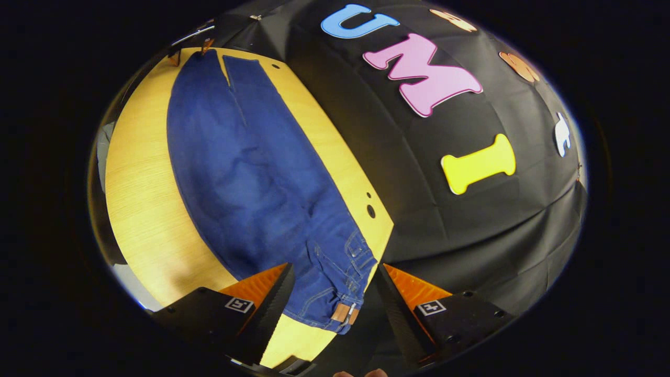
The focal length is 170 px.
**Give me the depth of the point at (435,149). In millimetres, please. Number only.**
469

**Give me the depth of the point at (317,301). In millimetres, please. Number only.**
199

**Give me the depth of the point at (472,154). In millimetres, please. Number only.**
405

